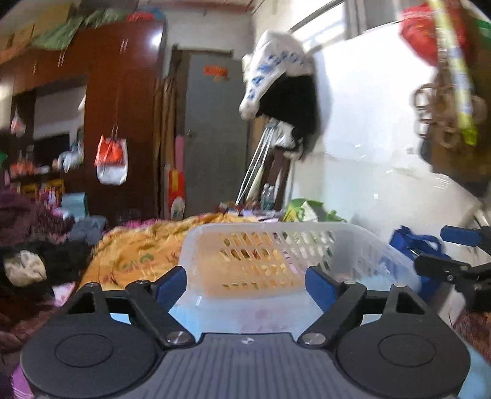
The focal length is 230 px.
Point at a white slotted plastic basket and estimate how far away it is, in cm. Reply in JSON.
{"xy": [241, 259], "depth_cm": 35.6}
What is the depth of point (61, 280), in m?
0.718
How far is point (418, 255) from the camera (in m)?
0.607
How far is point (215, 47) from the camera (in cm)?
227.4
